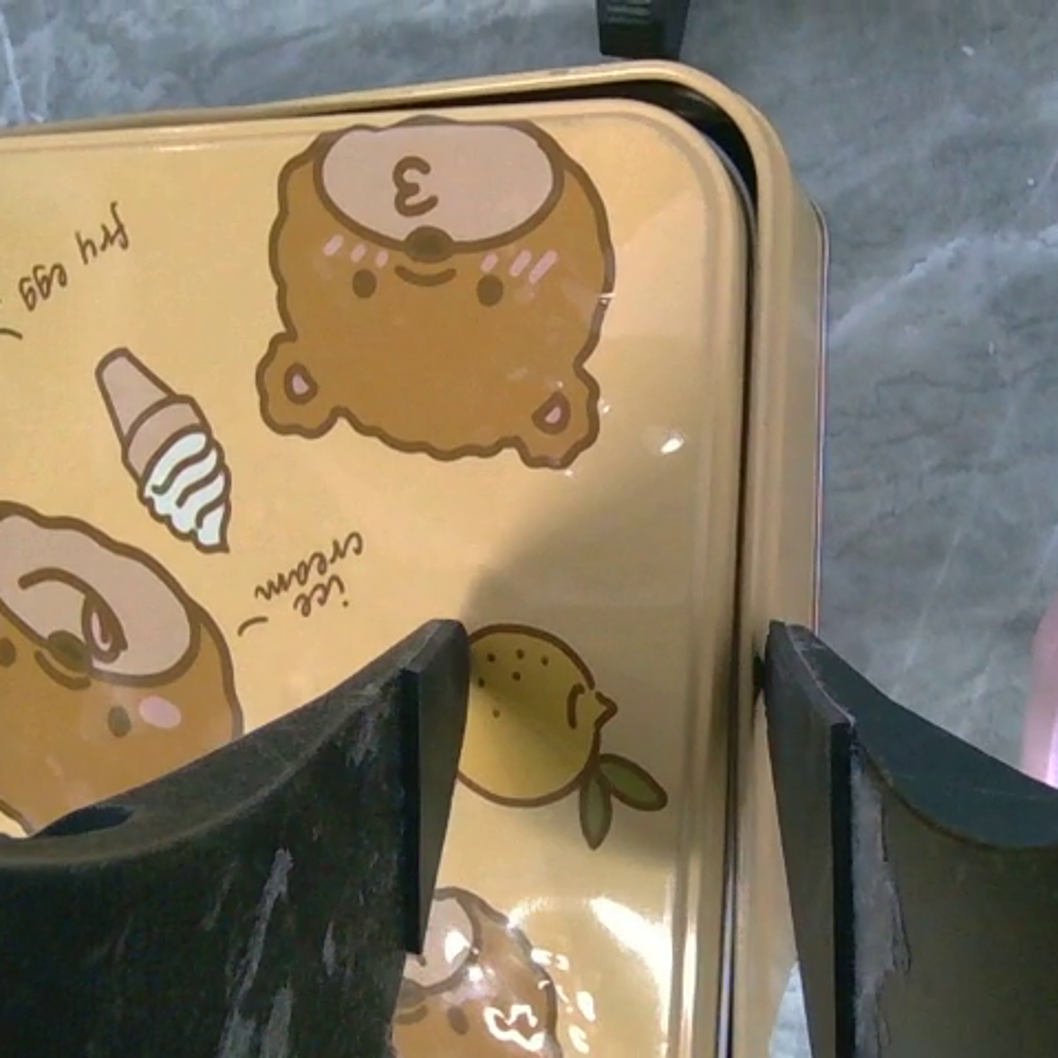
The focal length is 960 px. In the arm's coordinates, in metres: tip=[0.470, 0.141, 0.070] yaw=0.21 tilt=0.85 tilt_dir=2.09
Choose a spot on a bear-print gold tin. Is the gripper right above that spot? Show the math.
Bear-print gold tin: at (309, 373)
Where the gripper would land: (617, 644)
Offset right in the image ≈ -0.049 m
Offset up in the image ≈ 0.042 m
Image right, in the arm's axes = (cos(yaw), sin(yaw)) = (cos(0.21), sin(0.21)) = (0.978, 0.208)
Image up, in the arm's axes = (-sin(yaw), cos(yaw)) = (-0.208, 0.978)
Move = offset right × image right + offset up × image up = -0.049 × (0.978, 0.208) + 0.042 × (-0.208, 0.978) = (-0.057, 0.031) m
New position = tip + move = (0.470, 0.141) + (-0.057, 0.031) = (0.413, 0.172) m
Length of the move = √((-0.057)² + 0.031²) = 0.065 m
Lined up (within 0.02 m)? 0.065 ≥ 0.02, so no
